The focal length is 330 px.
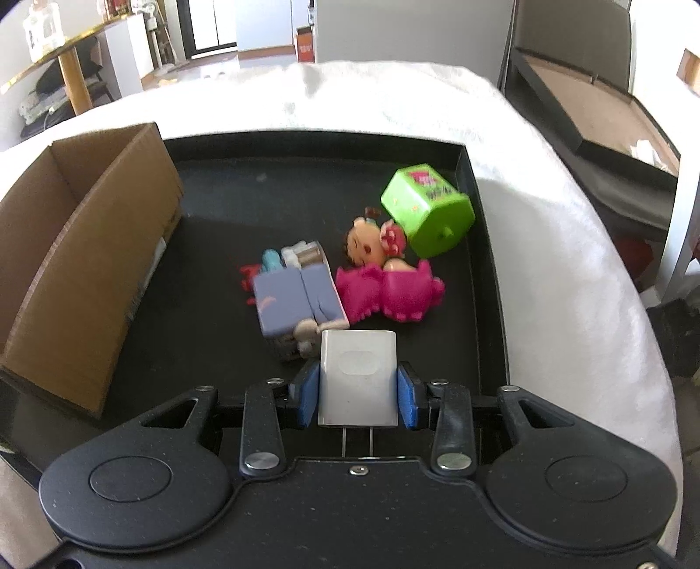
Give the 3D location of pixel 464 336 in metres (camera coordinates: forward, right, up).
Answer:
(0.195, 0.066, -0.031)

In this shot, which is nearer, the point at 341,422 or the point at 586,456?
the point at 586,456

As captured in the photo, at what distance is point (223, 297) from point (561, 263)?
26.1 cm

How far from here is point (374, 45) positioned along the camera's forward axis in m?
1.20

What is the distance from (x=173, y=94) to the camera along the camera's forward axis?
19.75 inches

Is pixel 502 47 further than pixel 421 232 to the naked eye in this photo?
Yes

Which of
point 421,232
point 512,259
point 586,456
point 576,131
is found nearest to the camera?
point 586,456

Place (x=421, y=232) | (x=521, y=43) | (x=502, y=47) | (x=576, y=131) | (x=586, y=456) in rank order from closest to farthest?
1. (x=586, y=456)
2. (x=421, y=232)
3. (x=576, y=131)
4. (x=521, y=43)
5. (x=502, y=47)

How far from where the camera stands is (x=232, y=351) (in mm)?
186

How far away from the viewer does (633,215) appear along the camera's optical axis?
332 mm

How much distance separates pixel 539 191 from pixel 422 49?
1.37 metres

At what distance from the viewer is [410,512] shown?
0.143 feet

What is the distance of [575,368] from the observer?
0.584 ft

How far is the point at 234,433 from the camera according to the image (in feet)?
0.47

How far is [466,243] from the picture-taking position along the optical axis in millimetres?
238

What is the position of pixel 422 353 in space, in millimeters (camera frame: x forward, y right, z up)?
(188, 38, -39)

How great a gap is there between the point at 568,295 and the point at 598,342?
4.4 cm

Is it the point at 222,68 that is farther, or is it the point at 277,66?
the point at 222,68

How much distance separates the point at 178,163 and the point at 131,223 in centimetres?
16.6

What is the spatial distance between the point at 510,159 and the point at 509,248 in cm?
15.1

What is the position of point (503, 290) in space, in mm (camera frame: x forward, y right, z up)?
(217, 103, -3)

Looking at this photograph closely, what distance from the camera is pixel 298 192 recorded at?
0.27m

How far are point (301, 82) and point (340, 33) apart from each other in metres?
1.03
